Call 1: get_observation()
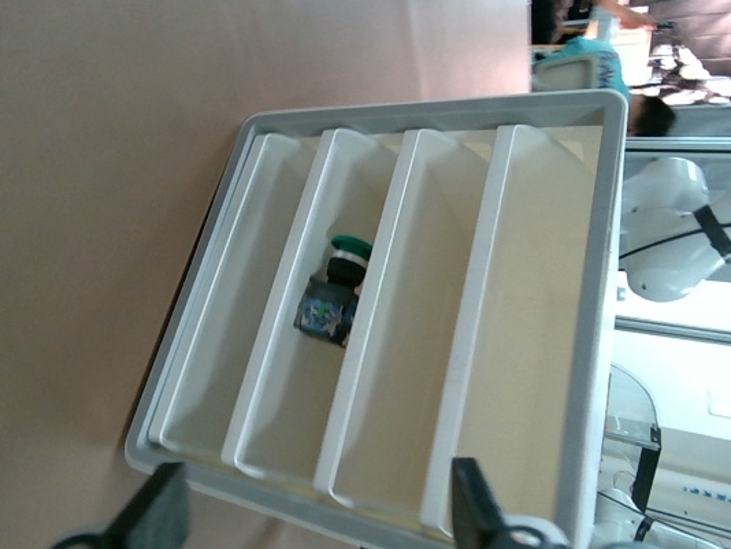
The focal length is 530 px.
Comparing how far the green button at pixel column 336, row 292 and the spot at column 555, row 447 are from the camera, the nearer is the spot at column 555, row 447.
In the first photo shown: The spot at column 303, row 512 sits 300 millimetres from the camera.
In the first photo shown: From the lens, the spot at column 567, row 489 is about 243 millimetres away.
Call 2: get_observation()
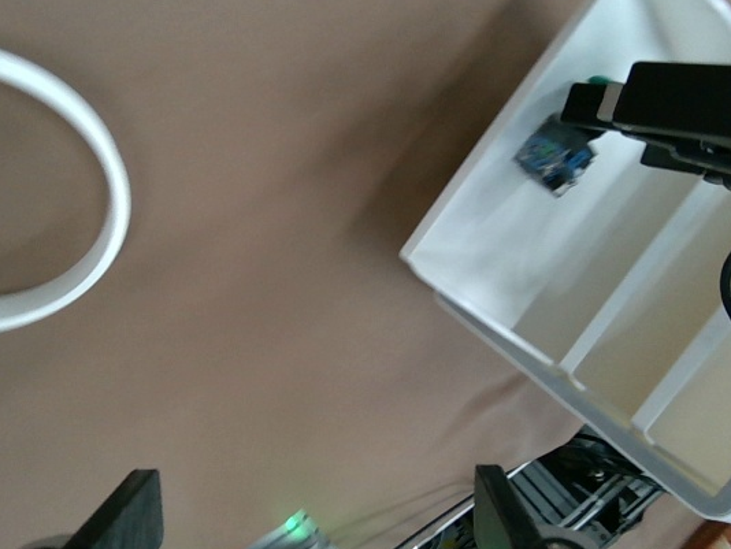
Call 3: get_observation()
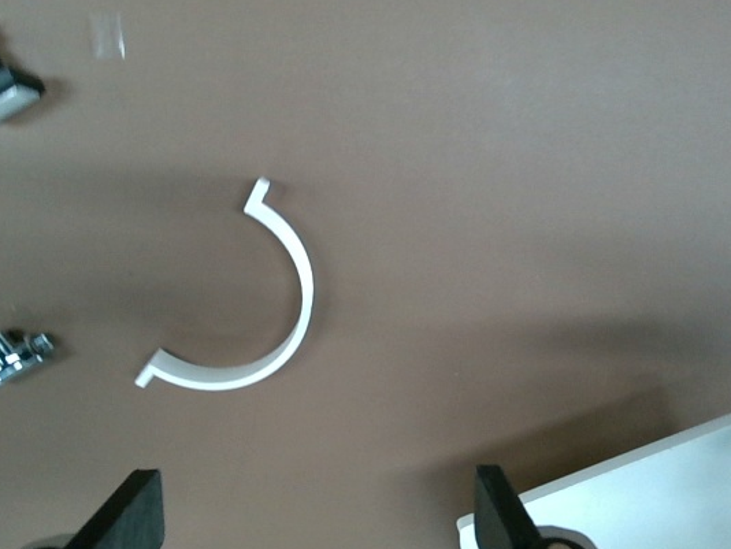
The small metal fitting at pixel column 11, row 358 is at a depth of 410 millimetres.
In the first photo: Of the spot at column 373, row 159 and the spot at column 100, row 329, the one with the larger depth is the spot at column 373, row 159.
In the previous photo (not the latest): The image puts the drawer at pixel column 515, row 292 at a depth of 456 millimetres.
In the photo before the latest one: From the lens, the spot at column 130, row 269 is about 362 millimetres away.
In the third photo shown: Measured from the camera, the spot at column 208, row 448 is 461 millimetres away.
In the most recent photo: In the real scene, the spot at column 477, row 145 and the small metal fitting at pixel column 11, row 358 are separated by 399 millimetres, point to point.
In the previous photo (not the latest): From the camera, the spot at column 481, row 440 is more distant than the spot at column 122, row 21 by 431 millimetres.
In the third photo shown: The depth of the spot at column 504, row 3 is 378 millimetres.
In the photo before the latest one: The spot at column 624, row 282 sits 402 millimetres from the camera.
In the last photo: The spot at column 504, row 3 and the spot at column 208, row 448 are 427 millimetres apart.
